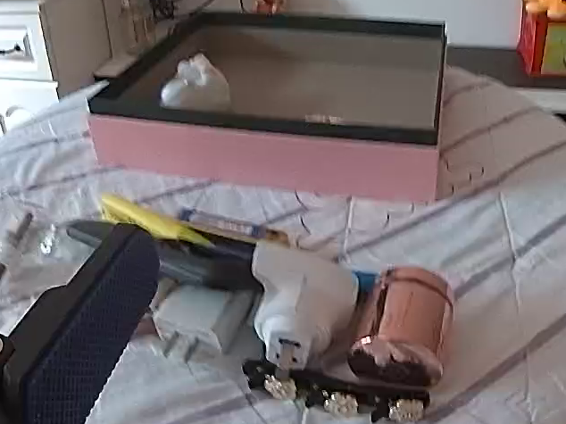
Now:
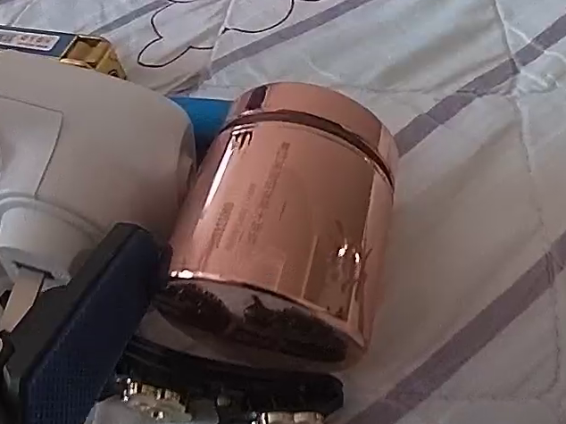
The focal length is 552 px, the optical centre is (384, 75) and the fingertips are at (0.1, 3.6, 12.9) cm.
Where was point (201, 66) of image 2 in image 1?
[339, 252]
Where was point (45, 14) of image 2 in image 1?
[220, 205]
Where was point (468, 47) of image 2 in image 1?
[489, 247]
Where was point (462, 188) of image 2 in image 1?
[485, 316]
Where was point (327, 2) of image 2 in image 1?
[408, 217]
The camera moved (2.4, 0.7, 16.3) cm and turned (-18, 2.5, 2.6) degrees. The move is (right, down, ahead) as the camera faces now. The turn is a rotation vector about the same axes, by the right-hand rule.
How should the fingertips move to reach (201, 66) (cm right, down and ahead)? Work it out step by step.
Match in image 1: (339, 252)
Lens distortion: small
Corrected for the turn = (339, 252) rotated by (18, -2.5, -2.6) degrees = (321, 76)
Shift in x = 321 − 201 = 120 px
Pixels from centre = 321 − 384 = -63 px
Depth = (focal length × move right − pixels from centre × move ahead) ÷ shift = (552 × 2.4 − (-63) × 16.3) ÷ 120 = (1324.8 − (-1026.9)) ÷ 120 = 2351.7 ÷ 120 = 19.6 cm
Right of the camera ≈ -6.8 cm
Down from the camera ≈ -0.3 cm
From the fingertips = (right, down, depth) − fingertips = (-6.8, -0.3, 19.6) − (0.1, 3.6, 12.9) = (-6.9, -3.9, 6.7) cm
Is that point where the fingertips would close? no
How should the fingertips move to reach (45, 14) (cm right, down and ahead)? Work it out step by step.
Match in image 1: (220, 205)
Lens distortion: too large to triangulate
Depth ≈ 22.0 cm
Right of the camera ≈ -15.7 cm
Down from the camera ≈ -2.8 cm
From the fingertips = (right, down, depth) − fingertips = (-15.7, -2.8, 22.0) − (0.1, 3.6, 12.9) = (-15.8, -6.4, 9.1) cm
Is that point where the fingertips would close? no
